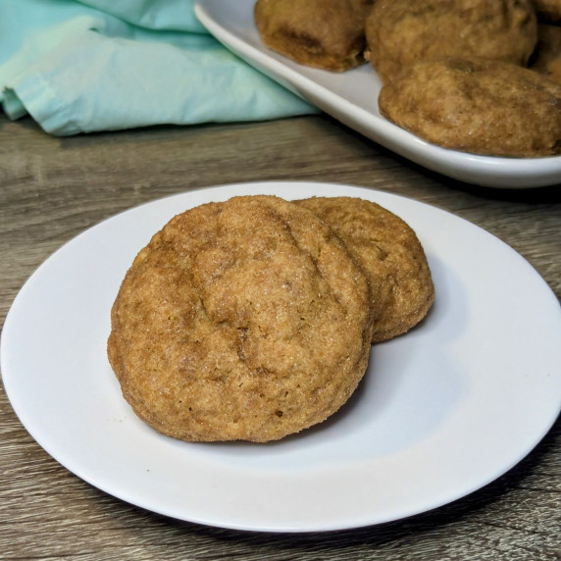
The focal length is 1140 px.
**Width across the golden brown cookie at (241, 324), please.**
Close to 0.078 meters.

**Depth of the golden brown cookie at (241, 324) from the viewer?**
About 0.335 meters.

